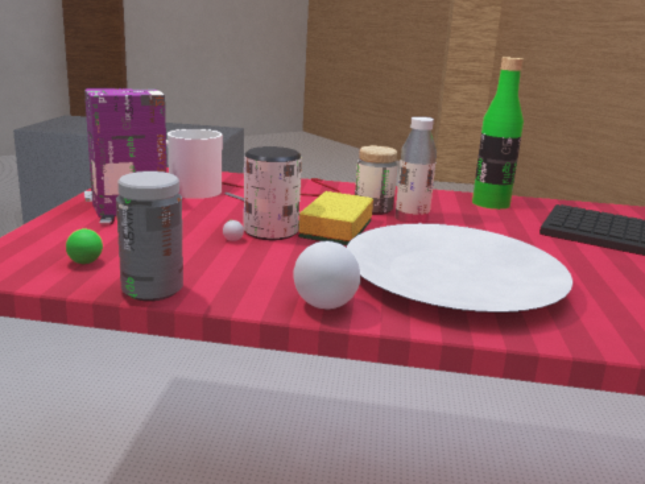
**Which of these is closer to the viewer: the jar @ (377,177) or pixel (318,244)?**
pixel (318,244)

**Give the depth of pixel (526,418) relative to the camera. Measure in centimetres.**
151.3 centimetres

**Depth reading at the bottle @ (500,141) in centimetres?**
92.1 centimetres

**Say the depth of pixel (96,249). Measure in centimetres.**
65.8 centimetres

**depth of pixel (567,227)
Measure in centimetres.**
84.2 centimetres

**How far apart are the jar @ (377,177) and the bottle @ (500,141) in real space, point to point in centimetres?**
20.7 centimetres

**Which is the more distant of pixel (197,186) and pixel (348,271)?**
pixel (197,186)

